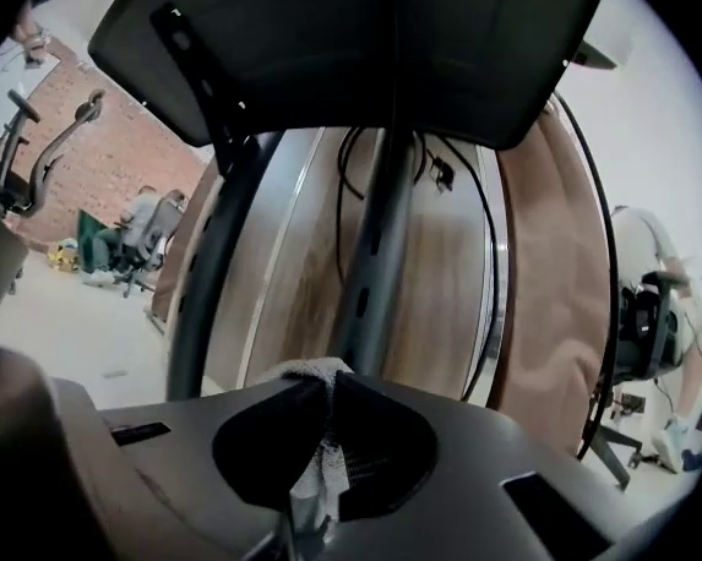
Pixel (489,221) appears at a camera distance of 9.3 in.
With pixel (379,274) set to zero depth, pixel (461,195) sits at 4.2 in.
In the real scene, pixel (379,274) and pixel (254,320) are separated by 10.8 in, point to point.
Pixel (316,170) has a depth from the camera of 14.0 in.
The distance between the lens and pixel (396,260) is 5.9 in.
